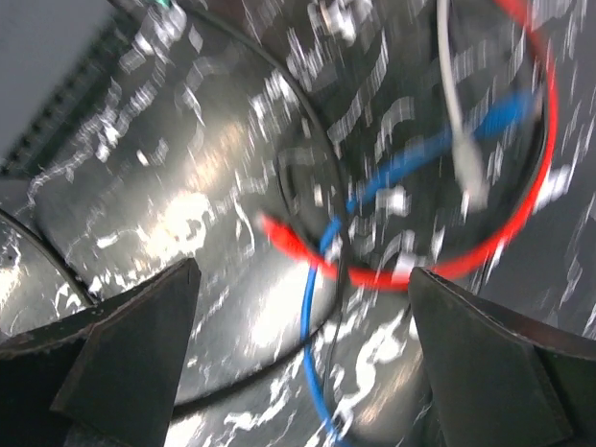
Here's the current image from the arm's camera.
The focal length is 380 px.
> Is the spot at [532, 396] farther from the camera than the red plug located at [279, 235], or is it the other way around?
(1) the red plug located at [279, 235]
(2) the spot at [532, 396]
(1) the red plug located at [279, 235]
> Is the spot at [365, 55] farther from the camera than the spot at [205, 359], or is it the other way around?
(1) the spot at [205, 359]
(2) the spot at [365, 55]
(1) the spot at [205, 359]
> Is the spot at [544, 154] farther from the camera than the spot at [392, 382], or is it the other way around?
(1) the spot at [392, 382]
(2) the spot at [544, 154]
(1) the spot at [392, 382]
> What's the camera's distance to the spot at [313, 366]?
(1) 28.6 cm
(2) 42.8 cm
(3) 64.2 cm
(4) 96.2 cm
(1) 28.6 cm
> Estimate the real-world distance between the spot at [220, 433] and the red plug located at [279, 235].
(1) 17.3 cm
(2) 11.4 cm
(1) 17.3 cm
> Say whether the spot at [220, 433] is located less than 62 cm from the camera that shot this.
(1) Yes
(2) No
(1) Yes
